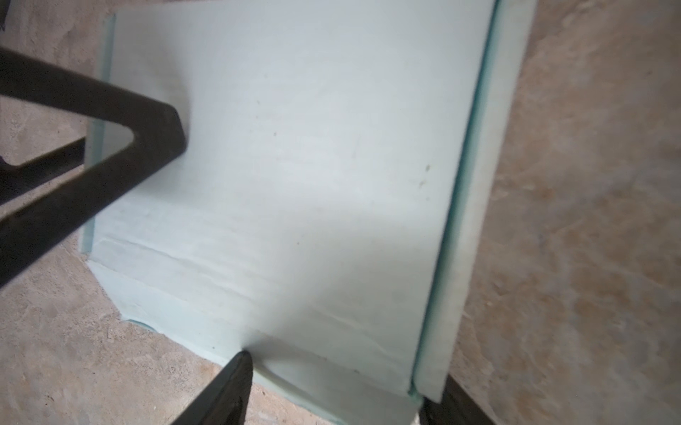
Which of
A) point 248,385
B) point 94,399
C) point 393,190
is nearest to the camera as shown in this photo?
point 393,190

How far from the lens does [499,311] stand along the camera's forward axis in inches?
3.72

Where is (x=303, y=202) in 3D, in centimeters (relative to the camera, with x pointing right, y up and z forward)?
(-0.7, 0.7, 7.0)

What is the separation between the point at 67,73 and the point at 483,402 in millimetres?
170

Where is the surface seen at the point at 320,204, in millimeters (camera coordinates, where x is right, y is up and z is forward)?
(-2, 6, 68)

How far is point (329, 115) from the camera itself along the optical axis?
2.59 inches

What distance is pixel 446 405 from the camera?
67 millimetres

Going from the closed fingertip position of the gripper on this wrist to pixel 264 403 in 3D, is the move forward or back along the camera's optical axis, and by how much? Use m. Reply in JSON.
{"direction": "forward", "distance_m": 0.035}

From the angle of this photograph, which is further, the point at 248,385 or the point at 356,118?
the point at 248,385

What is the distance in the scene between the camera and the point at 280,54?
2.79 inches

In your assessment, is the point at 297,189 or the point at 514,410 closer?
the point at 297,189

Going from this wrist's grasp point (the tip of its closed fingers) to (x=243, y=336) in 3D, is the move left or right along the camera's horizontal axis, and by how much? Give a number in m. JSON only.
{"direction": "left", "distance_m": 0.030}

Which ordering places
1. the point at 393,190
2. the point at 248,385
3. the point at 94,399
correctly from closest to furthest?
the point at 393,190 → the point at 248,385 → the point at 94,399

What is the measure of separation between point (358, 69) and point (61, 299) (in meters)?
0.27

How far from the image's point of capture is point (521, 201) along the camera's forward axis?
92 mm

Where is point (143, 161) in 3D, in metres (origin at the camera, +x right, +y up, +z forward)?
(-0.058, 0.020, 0.075)

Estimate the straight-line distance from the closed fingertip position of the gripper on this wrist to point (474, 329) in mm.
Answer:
62

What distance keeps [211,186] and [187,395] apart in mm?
137

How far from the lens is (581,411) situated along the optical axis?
8.7cm

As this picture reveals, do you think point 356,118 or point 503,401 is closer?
point 356,118

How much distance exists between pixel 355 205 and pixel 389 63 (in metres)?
0.04

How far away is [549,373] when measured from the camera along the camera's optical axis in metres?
0.09

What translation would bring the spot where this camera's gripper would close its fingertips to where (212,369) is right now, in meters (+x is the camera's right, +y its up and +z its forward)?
(-0.066, -0.026, 0.046)

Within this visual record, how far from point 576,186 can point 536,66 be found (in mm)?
44

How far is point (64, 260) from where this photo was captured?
0.606ft

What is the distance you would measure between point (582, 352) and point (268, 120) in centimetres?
13.3

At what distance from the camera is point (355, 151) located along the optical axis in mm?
64
